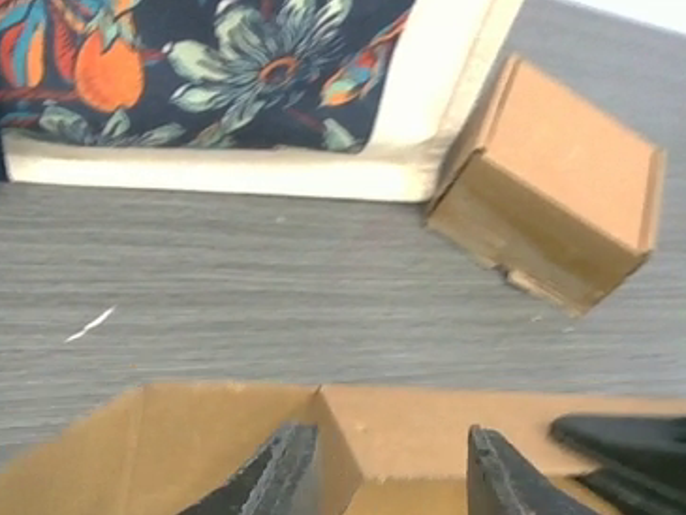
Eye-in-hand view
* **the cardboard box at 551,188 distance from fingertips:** 27.2 centimeters
